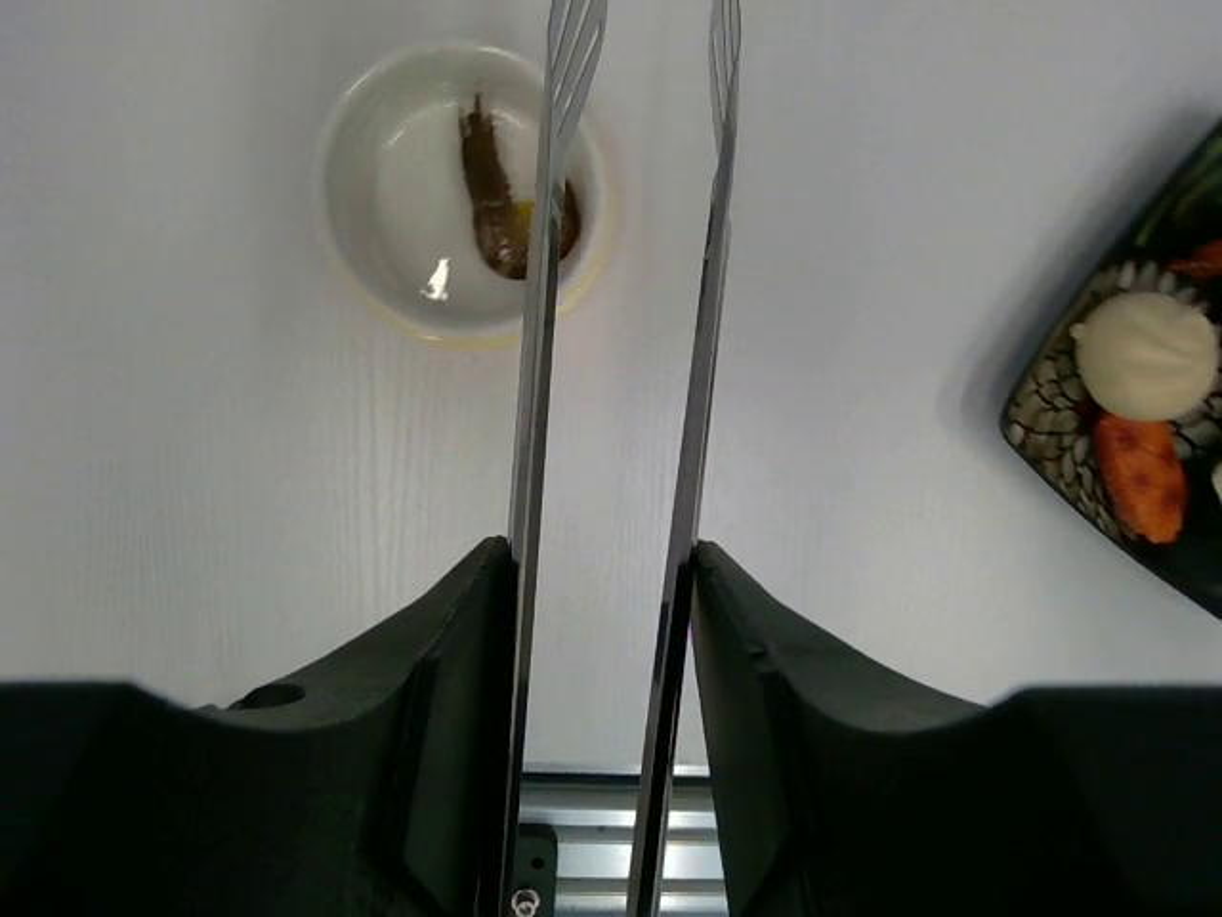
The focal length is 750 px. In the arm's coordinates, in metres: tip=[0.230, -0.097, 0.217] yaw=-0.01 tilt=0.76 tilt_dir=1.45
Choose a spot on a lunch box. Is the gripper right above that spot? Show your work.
Lunch box: pixel (1137, 363)
Going straight down, the gripper lands at: (565, 459)
Gap right in the image ~ 0.241 m
Gap up in the image ~ 0.046 m
Image right, in the arm's axes = (cos(yaw), sin(yaw)) = (cos(-0.01), sin(-0.01)) = (1.000, -0.010)
Image up, in the arm's axes = (-sin(yaw), cos(yaw)) = (0.010, 1.000)
Move = gap right * image right + gap up * image up = 0.241 * (1.000, -0.010) + 0.046 * (0.010, 1.000) = (0.241, 0.044) m
Goal = tip + move = (0.230, -0.097) + (0.241, 0.044) = (0.471, -0.053) m
Distance to move = sqrt(0.241**2 + 0.044**2) = 0.245 m
Lined up (within 0.02 m)? 0.245 >= 0.02, so no
